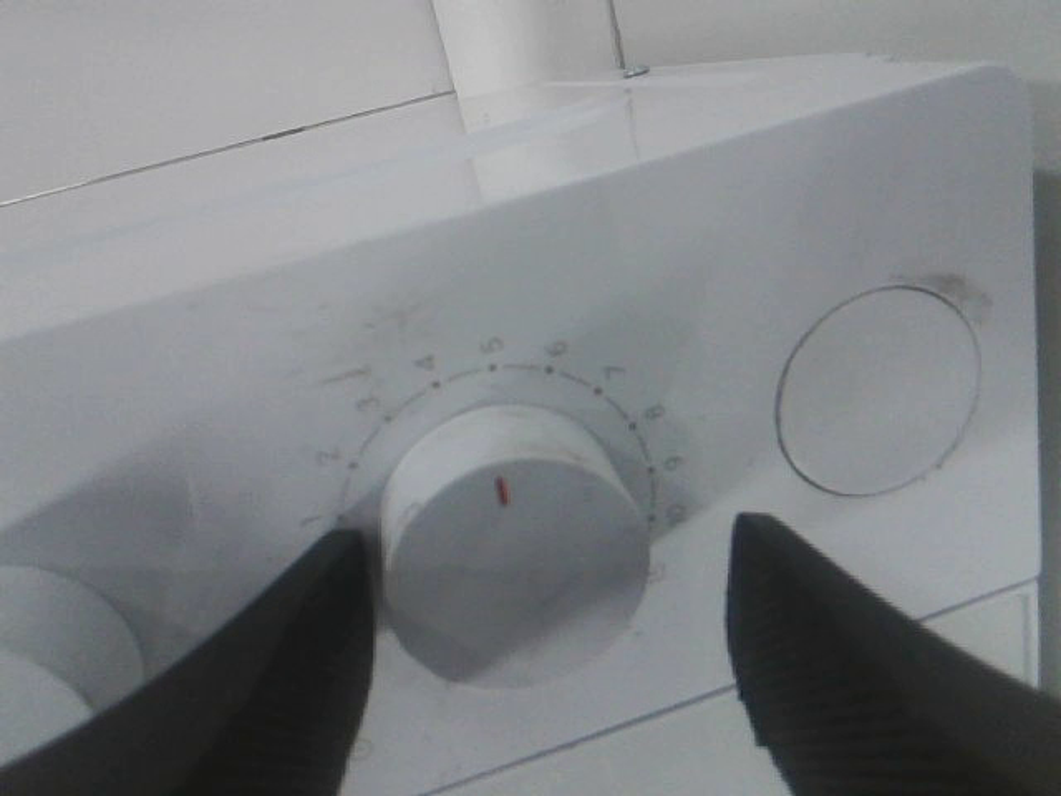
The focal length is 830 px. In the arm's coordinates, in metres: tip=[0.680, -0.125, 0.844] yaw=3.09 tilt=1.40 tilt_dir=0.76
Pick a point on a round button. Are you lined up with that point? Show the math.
Round button: at (879, 388)
Where the gripper would land if lowered straight down: (532, 582)
Offset right in the picture: about -0.014 m (measured parallel to the ground, though from here the point appears right of the landing spot)
Offset up in the picture: about 0.004 m
Picture right, in the arm's axes = (cos(yaw), sin(yaw)) = (cos(3.09), sin(3.09)) = (-0.999, 0.052)
Picture up, in the arm's axes = (-sin(yaw), cos(yaw)) = (-0.052, -0.999)
Move = offset right * picture right + offset up * picture up = -0.014 * (-0.999, 0.052) + 0.004 * (-0.052, -0.999) = (0.014, -0.005) m
Goal = tip + move = (0.680, -0.125) + (0.014, -0.005) = (0.694, -0.130) m
Distance to move = sqrt(0.014^2 + (-0.005)^2) = 0.015 m
Lined up (within 0.02 m)? 0.015 < 0.02, so yes
